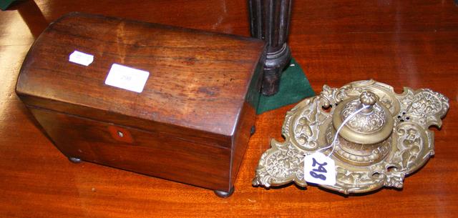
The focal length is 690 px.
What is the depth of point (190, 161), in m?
0.66
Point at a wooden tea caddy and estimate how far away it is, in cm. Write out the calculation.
Location: (156, 116)
Opposite edges: (21, 71), (252, 120)
Span in pixels = sqrt((252 - 21)^2 + (120 - 71)^2) = 236 px
Real span ≈ 22.1 cm
Distance = focal length * real span / span in pixels = 690 * 22.1 / 236 = 64.6 cm
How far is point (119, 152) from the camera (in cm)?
68.6
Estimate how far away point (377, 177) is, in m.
0.67
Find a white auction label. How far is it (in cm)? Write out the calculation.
Location: (127, 78)
Opposite edges: (106, 76), (145, 81)
Span in pixels = sqrt((145 - 106)^2 + (81 - 76)^2) = 39 px
Real span ≈ 3.6 cm
Distance = focal length * real span / span in pixels = 690 * 3.6 / 39 = 63.7 cm
